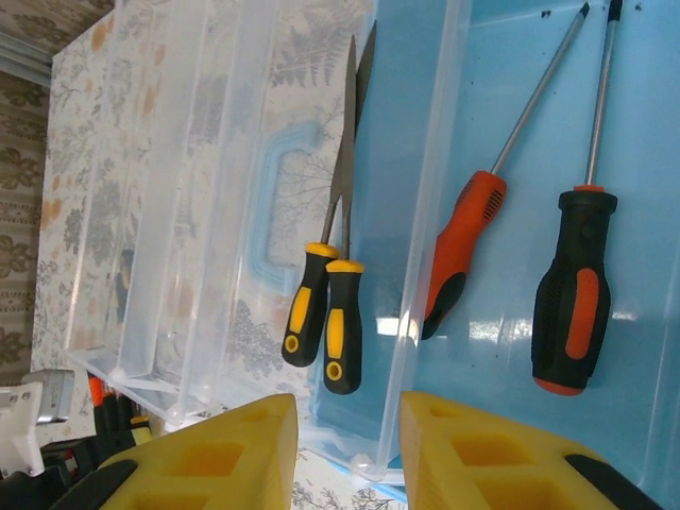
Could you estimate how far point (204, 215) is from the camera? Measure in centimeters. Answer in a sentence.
Relative to the camera, point (204, 215) sits at a depth of 39.2 centimeters.
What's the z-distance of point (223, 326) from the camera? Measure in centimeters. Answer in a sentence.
From the viewpoint of this photo, point (223, 326) is 36.2 centimeters away.
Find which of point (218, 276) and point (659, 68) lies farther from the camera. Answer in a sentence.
Measured from the camera, the farther of point (218, 276) and point (659, 68) is point (218, 276).
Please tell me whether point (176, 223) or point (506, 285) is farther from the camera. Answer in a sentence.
Of point (176, 223) and point (506, 285), the one sitting further away is point (176, 223).
